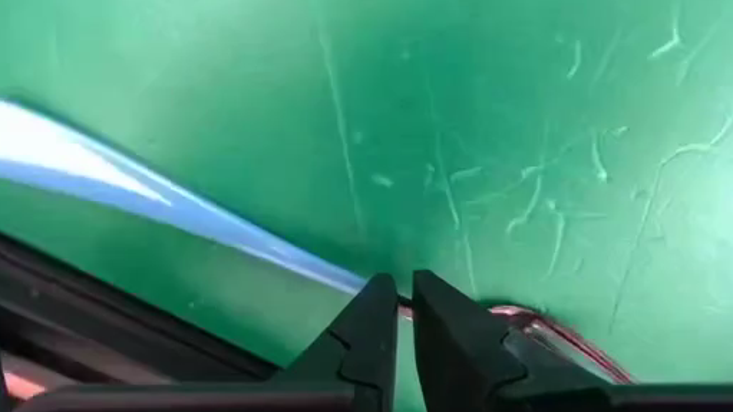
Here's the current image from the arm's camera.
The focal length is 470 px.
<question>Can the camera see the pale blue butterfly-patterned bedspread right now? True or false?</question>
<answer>False</answer>
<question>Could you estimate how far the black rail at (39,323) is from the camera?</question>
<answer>The z-distance from the camera to the black rail at (39,323) is 106 millimeters.</answer>
